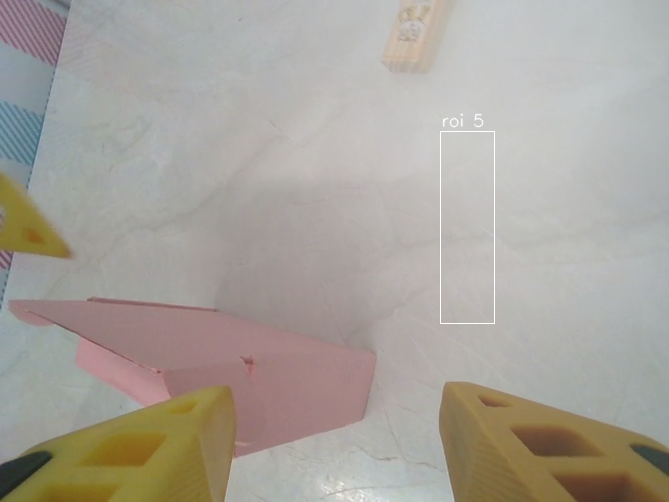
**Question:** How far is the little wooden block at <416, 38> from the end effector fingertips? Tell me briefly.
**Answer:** It measures 233 mm.

